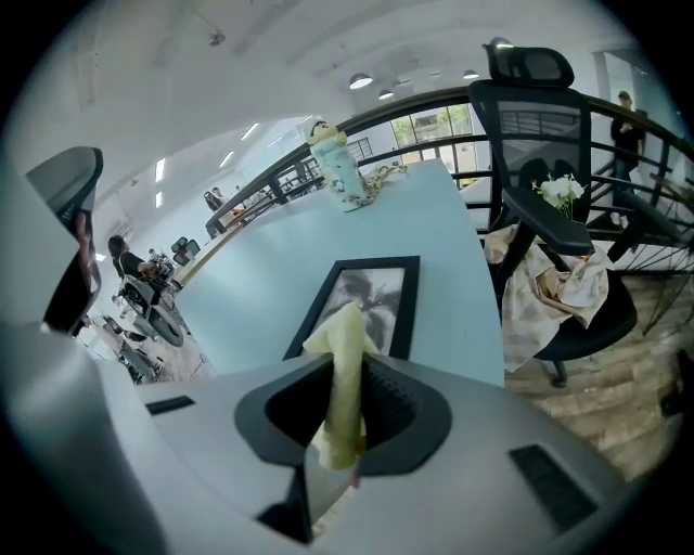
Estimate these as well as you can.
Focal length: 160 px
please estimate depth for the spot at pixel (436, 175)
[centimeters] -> 37.9
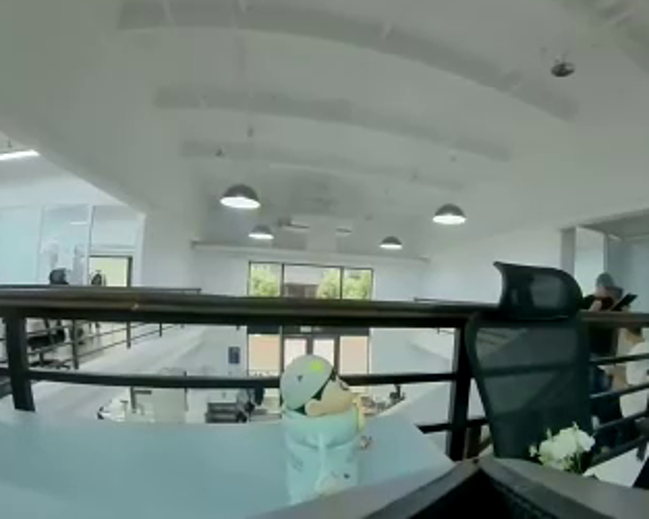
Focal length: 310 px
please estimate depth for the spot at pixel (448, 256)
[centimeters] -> 591.9
